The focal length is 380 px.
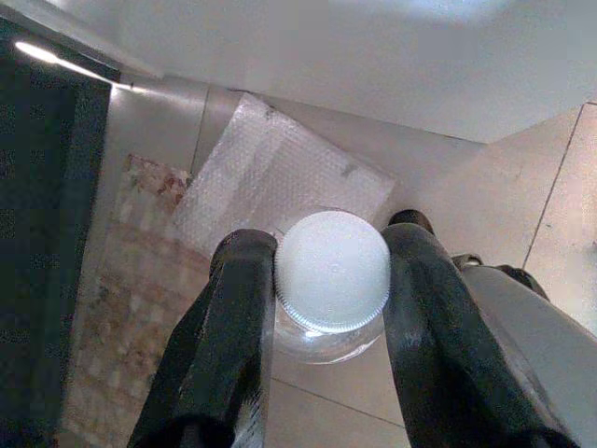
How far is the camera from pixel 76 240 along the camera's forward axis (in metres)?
0.77

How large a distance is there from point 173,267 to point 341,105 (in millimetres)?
438

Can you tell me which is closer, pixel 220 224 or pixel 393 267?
pixel 393 267

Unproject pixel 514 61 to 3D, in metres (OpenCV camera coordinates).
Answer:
(0.161, -0.123, 0.287)

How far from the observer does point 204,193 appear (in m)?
0.70

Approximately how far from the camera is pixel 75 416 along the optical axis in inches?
32.93

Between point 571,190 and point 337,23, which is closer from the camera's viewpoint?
point 337,23

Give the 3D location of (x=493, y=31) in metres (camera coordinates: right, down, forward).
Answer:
(0.128, -0.128, 0.252)

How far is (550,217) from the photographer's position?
1.932ft

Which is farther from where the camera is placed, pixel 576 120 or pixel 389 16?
pixel 576 120

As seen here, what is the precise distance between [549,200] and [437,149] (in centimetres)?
18.8

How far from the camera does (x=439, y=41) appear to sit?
0.29m

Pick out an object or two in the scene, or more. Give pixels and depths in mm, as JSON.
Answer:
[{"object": "white-capped bottle", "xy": [332, 272], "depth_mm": 85}]

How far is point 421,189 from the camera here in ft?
2.03

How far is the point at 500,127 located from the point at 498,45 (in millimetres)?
235

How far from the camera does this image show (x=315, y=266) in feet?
0.28

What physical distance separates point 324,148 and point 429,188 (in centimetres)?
18.3

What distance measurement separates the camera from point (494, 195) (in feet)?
1.97
